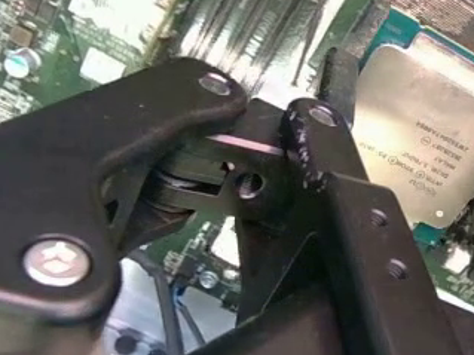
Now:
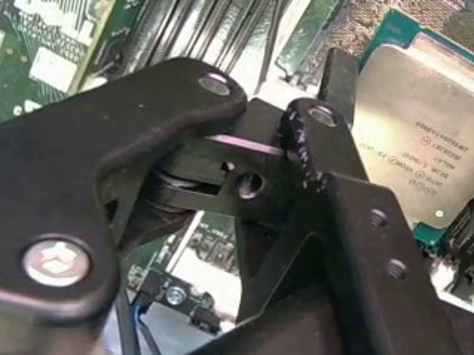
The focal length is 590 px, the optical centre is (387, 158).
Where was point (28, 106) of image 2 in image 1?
hidden
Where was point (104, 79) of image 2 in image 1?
hidden
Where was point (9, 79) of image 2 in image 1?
[61, 77]
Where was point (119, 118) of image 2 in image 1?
on the gripper
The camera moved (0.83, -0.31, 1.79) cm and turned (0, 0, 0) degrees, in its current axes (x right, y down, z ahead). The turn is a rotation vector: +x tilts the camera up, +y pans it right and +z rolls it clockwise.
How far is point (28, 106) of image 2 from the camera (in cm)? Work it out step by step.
In image 1: hidden, so can't triangulate
Depth ≈ 20.5 cm
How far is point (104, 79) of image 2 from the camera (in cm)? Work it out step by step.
In image 1: hidden, so can't triangulate
Depth ≈ 18.5 cm
